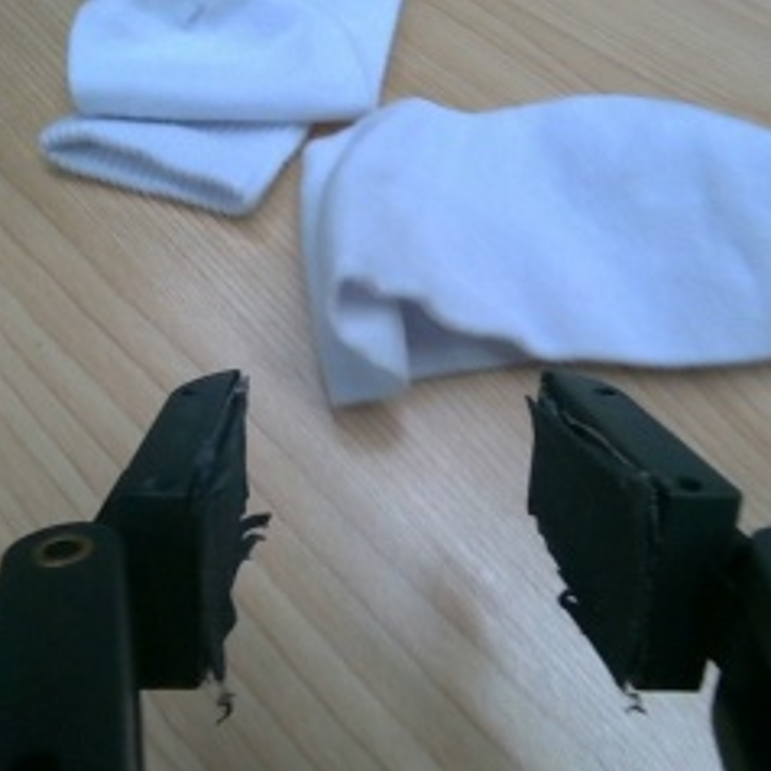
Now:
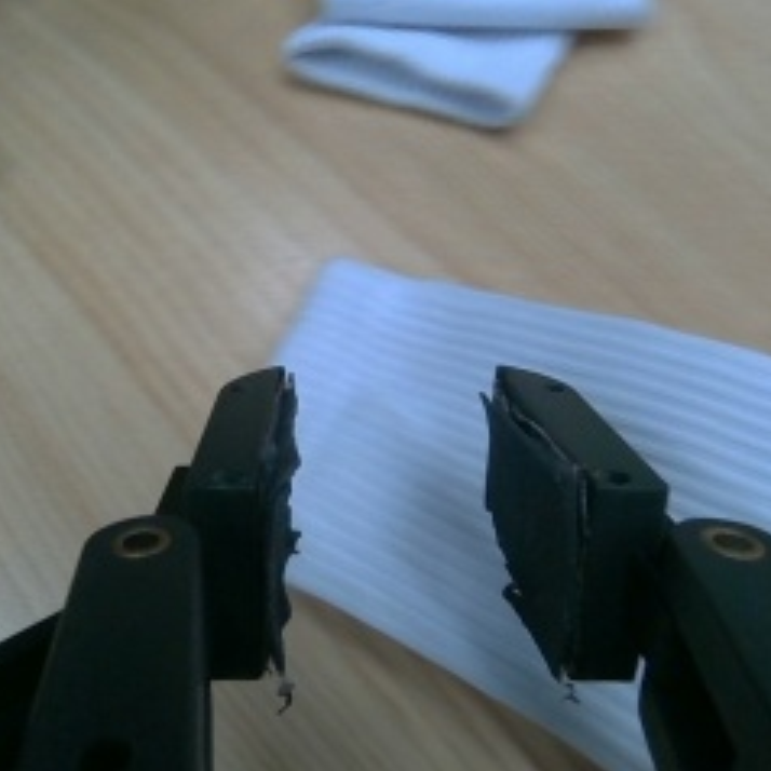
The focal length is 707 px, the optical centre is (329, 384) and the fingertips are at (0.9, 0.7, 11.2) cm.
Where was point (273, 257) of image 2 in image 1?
[20, 342]
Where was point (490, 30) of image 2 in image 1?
[231, 123]
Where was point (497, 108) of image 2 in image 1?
[233, 198]
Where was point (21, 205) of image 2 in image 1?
out of view
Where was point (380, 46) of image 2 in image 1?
[124, 141]
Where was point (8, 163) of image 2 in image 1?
out of view
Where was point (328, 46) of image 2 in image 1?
[80, 140]
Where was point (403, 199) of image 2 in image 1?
[145, 284]
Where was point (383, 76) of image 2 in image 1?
[131, 167]
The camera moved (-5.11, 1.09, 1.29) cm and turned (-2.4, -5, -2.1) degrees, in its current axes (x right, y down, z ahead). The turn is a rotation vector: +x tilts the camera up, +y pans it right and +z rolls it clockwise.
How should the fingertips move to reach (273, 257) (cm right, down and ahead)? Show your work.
Match in image 1: (20, 342)
Lens distortion: small
Corrected for the turn = (20, 342) rotated by (2.4, 5, 2.1) degrees = (92, 304)
Parallax in x = 92 − 273 = -181 px
Pixels from centre = 92 − 329 = -237 px
Depth = (focal length × move right − pixels from centre × move ahead) ÷ parallax = (707 × (-5.11) − (-237) × 1.29) ÷ (-181) = (-3612.77 − (-305.73)) ÷ (-181) = -3307.04 ÷ (-181) = 18.3 cm
Right of the camera = (x − centre x) × depth ÷ focal length = (273 − 329) × 18.3 ÷ 707 = -1.4 cm
Down from the camera = (y − centre y) × depth ÷ focal length = (257 − 384) × 18.3 ÷ 707 = -3.3 cm
Offset = (right, down, depth) − fingertips = (-1.4, -3.3, 18.3) − (0.9, 0.7, 11.2) = (-2.3, -4.0, 7.1) cm
Is that point where the fingertips would close? no
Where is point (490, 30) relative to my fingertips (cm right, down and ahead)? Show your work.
Match in image 1: (231, 123)
Lens distortion: small
Corrected for the turn = (231, 123) rotated by (2.4, 5, 2.1) degrees = (302, 89)
Parallax in x = 302 − 490 = -188 px
Pixels from centre = 302 − 329 = -27 px
Depth = (focal length × move right − pixels from centre × move ahead) ÷ parallax = (707 × (-5.11) − (-27) × 1.29) ÷ (-188) = (-3612.77 − (-34.83)) ÷ (-188) = -3577.94 ÷ (-188) = 19.0 cm
Right of the camera = (x − centre x) × depth ÷ focal length = (490 − 329) × 19.0 ÷ 707 = 4.3 cm
Down from the camera = (y − centre y) × depth ÷ focal length = (30 − 384) × 19.0 ÷ 707 = -9.5 cm
Offset = (right, down, depth) − fingertips = (4.3, -9.5, 19.0) − (0.9, 0.7, 11.2) = (3.4, -10.2, 7.8) cm
Is that point where the fingertips would close? no
